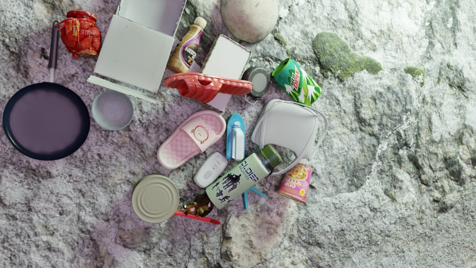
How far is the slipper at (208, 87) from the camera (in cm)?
90.6
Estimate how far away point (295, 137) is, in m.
0.977
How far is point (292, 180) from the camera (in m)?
1.016
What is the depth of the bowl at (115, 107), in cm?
91.2
